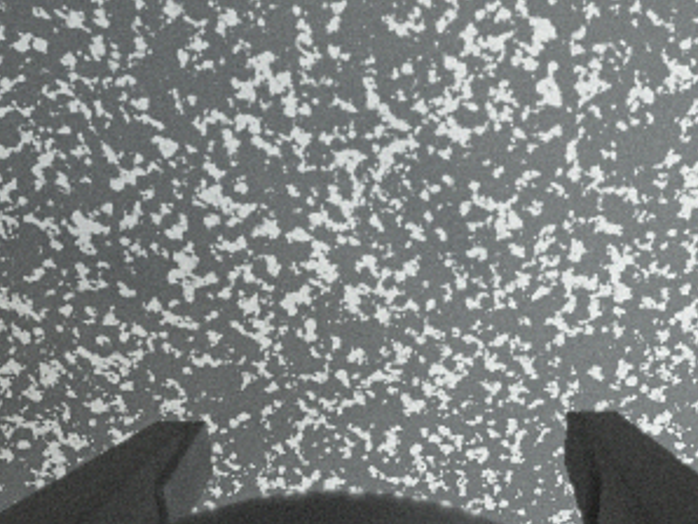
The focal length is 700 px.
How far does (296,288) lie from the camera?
0.504ft

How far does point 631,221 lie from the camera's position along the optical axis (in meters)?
0.142

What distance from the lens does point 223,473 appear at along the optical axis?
16.8 cm

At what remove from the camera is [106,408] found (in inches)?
6.53
